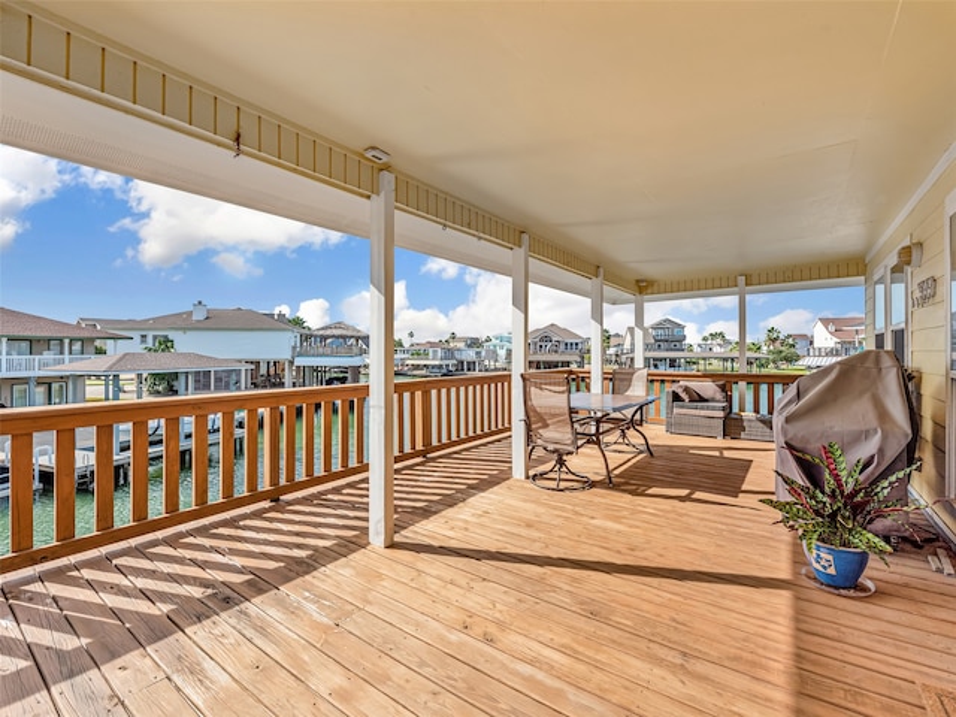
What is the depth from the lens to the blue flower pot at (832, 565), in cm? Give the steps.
Edge pixels: (803, 549), (868, 561)
Real span parallel to the image plane ≈ 33.6 cm
Span in pixels = √((868 - 803)² + (561 - 549)²) = 66 px
Focal length ≈ 450 px
Depth = focal length · real span / span in pixels = 450 · 33.6 / 66 = 229.1 cm
